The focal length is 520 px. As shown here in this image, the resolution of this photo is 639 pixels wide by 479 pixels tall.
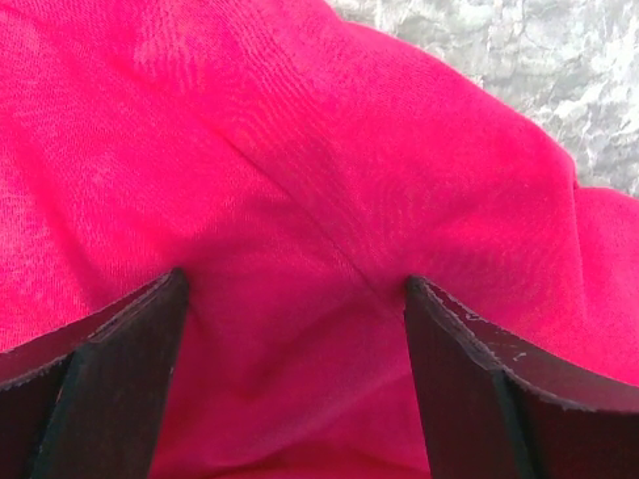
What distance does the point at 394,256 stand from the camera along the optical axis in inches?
6.17

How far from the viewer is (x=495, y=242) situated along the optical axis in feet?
0.524

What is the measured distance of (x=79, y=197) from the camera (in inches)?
5.46

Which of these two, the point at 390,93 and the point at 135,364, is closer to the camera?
the point at 135,364

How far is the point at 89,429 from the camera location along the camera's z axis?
0.295 feet

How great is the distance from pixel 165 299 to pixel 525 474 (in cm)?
9.4

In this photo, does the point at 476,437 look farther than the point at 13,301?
No

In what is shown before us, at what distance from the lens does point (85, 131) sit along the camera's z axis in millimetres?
138

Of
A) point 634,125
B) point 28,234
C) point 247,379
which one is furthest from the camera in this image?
point 634,125

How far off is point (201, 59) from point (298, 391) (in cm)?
10.0

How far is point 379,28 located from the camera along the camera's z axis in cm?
15.2

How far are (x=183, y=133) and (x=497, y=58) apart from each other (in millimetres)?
101

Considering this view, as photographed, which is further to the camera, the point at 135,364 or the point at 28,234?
the point at 28,234

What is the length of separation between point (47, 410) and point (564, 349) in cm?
15.1

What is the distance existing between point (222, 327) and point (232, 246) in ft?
0.083

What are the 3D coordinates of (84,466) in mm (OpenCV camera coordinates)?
(-40, 39, 88)

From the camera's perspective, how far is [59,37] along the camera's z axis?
0.133 meters

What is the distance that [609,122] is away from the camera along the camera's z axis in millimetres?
174

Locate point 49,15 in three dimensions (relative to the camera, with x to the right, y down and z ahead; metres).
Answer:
(-0.071, -0.059, 0.131)

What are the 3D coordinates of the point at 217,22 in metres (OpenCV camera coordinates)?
(-0.028, -0.058, 0.136)

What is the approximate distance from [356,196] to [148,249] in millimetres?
61

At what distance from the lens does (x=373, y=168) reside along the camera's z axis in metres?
0.150

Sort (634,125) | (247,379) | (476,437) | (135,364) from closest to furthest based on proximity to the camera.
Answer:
(476,437), (135,364), (247,379), (634,125)
